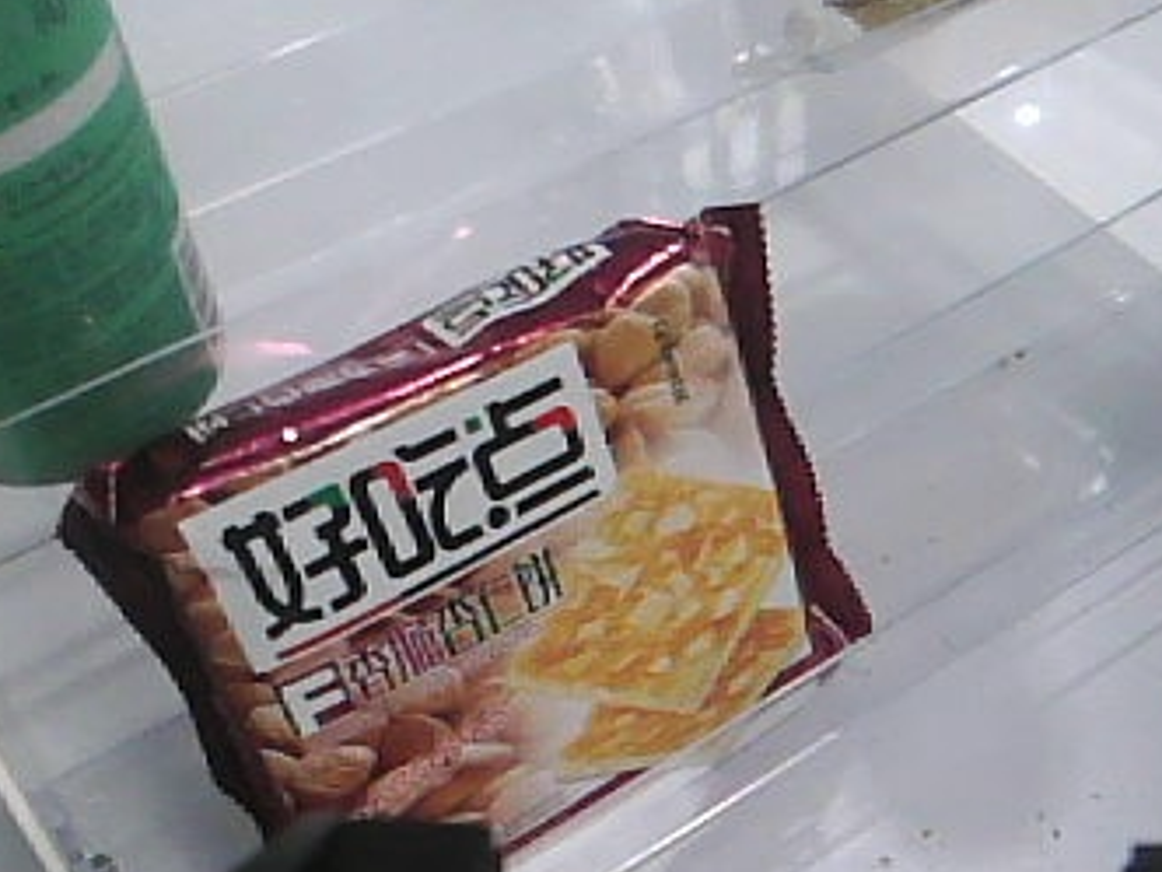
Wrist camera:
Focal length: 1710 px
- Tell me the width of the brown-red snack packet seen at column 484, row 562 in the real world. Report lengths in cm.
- 14 cm
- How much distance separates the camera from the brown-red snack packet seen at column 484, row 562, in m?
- 0.34 m
